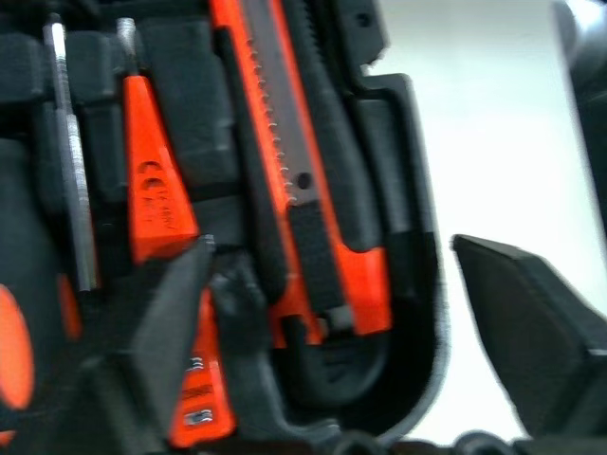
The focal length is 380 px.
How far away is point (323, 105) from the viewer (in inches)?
4.21

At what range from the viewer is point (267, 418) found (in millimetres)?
98

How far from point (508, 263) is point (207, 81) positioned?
91 mm

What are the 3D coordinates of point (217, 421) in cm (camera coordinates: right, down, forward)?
(-2.1, 4.9, 9.4)

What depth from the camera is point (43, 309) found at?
0.302 ft

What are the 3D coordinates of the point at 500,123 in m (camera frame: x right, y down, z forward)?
(0.077, -0.040, 0.144)

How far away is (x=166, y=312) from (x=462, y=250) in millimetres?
79

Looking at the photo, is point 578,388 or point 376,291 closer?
point 578,388

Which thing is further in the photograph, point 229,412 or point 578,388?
point 229,412

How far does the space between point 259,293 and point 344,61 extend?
2.80 inches

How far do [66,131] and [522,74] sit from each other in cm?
16.3

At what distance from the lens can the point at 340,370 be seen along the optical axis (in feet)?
0.354

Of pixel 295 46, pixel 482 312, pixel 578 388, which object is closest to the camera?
pixel 578 388

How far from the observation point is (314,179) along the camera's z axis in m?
0.107

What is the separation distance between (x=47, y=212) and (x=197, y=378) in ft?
0.191

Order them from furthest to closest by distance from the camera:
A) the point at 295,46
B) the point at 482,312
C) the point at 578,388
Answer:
1. the point at 295,46
2. the point at 482,312
3. the point at 578,388

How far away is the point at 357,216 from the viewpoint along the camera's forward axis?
10.4 centimetres

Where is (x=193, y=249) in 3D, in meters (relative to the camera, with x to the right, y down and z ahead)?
(-0.026, 0.005, 0.092)

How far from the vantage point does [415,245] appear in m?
0.106

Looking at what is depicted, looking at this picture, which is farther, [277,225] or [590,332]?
[277,225]

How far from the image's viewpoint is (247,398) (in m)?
0.098

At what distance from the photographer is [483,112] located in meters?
0.143

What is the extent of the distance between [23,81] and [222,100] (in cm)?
5.1
